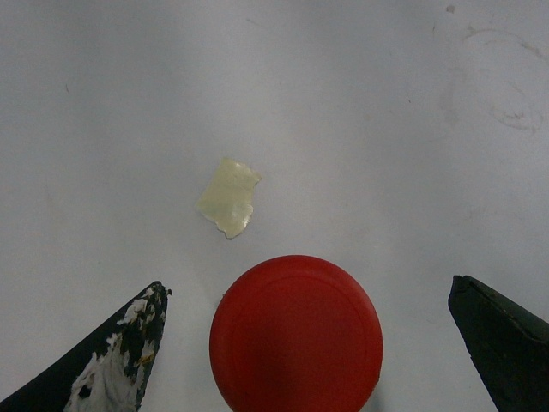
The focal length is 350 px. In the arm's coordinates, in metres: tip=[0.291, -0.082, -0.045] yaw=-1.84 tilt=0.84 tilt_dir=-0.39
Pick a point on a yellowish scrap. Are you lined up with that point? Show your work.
Yellowish scrap: at (229, 197)
Going straight down, the gripper lands at: (311, 295)
Offset right in the picture ≈ -0.025 m
Offset up in the picture ≈ 0.045 m
Picture right, in the arm's axes = (cos(yaw), sin(yaw)) = (cos(-1.84), sin(-1.84)) = (-0.266, -0.964)
Picture up, in the arm's axes = (-sin(yaw), cos(yaw)) = (0.964, -0.266)
Move = offset right × picture right + offset up × picture up = -0.025 × (-0.266, -0.964) + 0.045 × (0.964, -0.266) = (0.050, 0.012) m
Goal = tip + move = (0.291, -0.082) + (0.050, 0.012) = (0.341, -0.070) m
Distance to move = √(0.050² + 0.012²) = 0.051 m
Lined up (within 0.02 m)? 0.051 ≥ 0.02, so no
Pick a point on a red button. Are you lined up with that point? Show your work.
Red button: at (296, 336)
Going straight down, the gripper lands at: (311, 295)
Offset right in the picture ≈ -0.009 m
Offset up in the picture ≈ -0.010 m
Picture right, in the arm's axes = (cos(yaw), sin(yaw)) = (cos(-1.84), sin(-1.84)) = (-0.266, -0.964)
Picture up, in the arm's axes = (-sin(yaw), cos(yaw)) = (0.964, -0.266)
Move = offset right × picture right + offset up × picture up = -0.009 × (-0.266, -0.964) + (-0.010) × (0.964, -0.266) = (-0.007, 0.011) m
Goal = tip + move = (0.291, -0.082) + (-0.007, 0.011) = (0.284, -0.071) m
Distance to move = √((-0.007)² + 0.011²) = 0.013 m
Lined up (within 0.02 m)? 0.013 < 0.02, so yes
